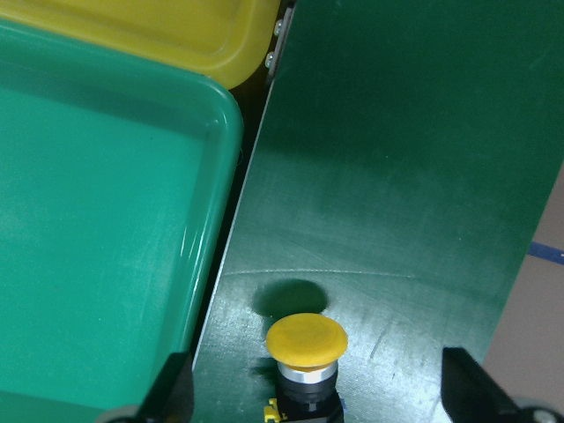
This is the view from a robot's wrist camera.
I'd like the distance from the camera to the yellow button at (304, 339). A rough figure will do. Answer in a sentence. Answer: The camera is separated from the yellow button at (304, 339) by 20 centimetres.
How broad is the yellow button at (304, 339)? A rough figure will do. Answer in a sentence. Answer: A grasp on the yellow button at (304, 339) requires a jaw opening of about 3 centimetres.
